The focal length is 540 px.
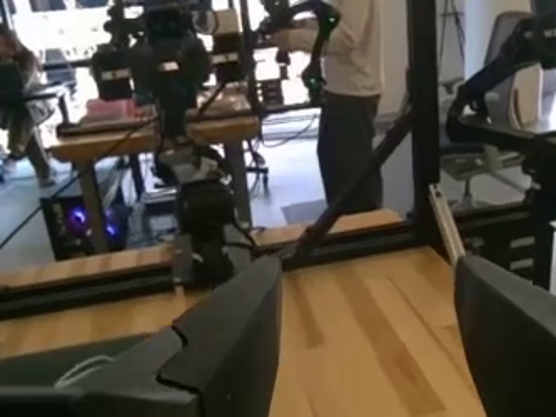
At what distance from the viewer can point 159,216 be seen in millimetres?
2994

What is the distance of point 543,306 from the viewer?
7.9 centimetres

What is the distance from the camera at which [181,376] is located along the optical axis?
63 mm

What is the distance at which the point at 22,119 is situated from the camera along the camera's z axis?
3.81 m

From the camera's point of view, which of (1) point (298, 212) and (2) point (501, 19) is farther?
(1) point (298, 212)

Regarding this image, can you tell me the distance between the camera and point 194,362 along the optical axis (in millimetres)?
66

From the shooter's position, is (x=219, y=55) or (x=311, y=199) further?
(x=311, y=199)

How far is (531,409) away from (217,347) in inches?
1.77

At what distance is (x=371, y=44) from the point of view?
86.32 inches

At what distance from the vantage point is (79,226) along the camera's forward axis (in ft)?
8.81

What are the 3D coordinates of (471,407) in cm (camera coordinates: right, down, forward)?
(20.0, 20.6, 54.8)

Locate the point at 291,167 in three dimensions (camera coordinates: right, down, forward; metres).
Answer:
(0.105, -0.300, 3.954)

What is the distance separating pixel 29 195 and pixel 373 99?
10.124ft

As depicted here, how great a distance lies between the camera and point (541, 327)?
0.235ft

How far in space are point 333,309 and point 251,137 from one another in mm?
1428

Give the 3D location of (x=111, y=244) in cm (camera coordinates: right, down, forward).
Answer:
(-70.6, 15.1, 237.5)

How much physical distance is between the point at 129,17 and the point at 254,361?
0.70 metres

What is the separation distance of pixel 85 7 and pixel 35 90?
2.933 ft

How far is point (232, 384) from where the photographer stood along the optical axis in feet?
0.23

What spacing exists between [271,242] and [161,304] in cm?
21.8

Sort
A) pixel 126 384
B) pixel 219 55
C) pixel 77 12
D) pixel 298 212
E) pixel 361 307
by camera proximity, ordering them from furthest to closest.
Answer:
pixel 77 12 → pixel 298 212 → pixel 361 307 → pixel 219 55 → pixel 126 384

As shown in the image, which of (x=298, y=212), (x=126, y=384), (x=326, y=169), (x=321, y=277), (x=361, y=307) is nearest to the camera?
(x=126, y=384)

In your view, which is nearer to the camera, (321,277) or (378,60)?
(321,277)
